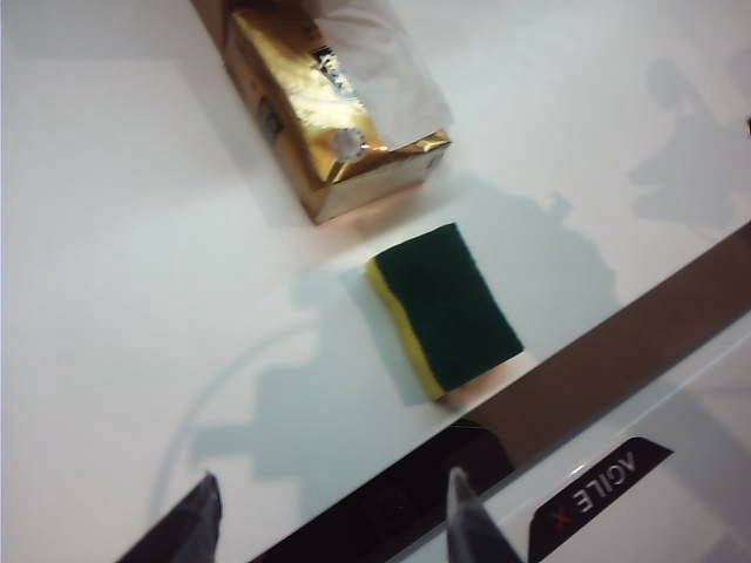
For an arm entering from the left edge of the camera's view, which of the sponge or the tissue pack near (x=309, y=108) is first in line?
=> the tissue pack
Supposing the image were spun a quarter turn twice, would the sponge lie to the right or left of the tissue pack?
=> left
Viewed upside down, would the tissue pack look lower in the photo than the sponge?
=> yes
